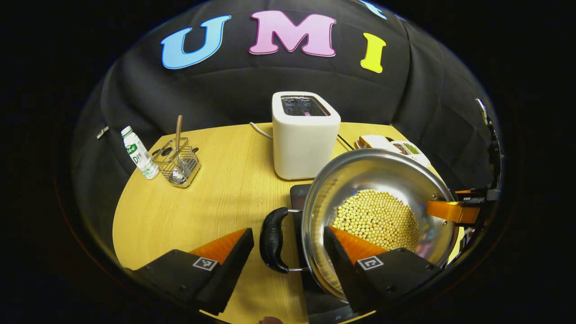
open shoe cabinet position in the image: no open shoe cabinet in this image
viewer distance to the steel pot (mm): 209
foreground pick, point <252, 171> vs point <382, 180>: point <382, 180>
